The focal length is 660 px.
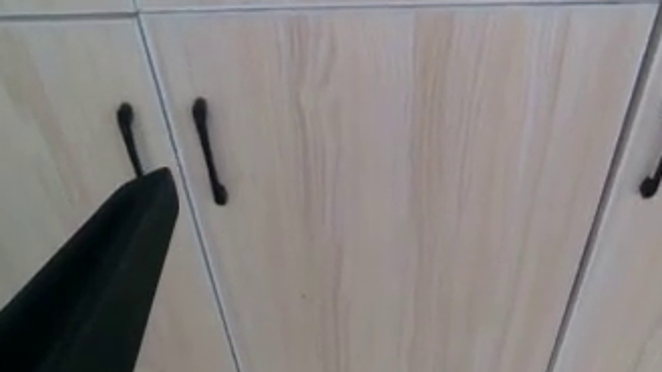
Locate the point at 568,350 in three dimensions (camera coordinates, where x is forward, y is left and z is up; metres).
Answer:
(0.876, -0.331, -0.231)

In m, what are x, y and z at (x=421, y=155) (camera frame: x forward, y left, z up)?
(0.644, -0.091, 0.028)

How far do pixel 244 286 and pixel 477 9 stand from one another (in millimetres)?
426

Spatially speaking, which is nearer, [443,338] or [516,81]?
[516,81]

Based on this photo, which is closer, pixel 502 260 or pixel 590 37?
pixel 590 37

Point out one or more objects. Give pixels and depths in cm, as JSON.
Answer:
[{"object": "cabinet doors", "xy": [409, 216], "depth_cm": 69.8}]

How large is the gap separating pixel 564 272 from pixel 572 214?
0.100 meters

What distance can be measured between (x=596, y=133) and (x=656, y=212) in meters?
0.144

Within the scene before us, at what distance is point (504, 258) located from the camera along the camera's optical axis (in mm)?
740

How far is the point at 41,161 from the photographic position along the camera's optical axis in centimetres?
65.9

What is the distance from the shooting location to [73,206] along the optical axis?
699 mm

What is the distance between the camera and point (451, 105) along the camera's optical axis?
1.979 ft

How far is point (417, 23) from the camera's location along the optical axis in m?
0.549

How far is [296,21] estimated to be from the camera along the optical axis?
1.811 feet

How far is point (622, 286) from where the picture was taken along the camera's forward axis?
2.560ft

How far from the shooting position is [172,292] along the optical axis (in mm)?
788

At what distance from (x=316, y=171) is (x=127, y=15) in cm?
22.3
